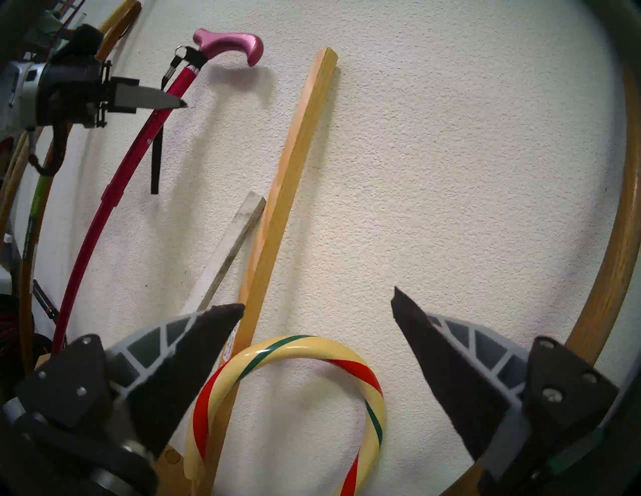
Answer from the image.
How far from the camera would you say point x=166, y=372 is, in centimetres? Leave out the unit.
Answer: 6.4
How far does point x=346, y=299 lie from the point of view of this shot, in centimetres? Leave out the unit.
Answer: 26.7
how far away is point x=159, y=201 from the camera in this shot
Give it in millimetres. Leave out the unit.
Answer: 340
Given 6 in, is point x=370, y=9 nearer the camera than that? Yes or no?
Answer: no
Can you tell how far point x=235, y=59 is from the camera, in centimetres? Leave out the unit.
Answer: 30.5
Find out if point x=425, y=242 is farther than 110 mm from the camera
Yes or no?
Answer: yes
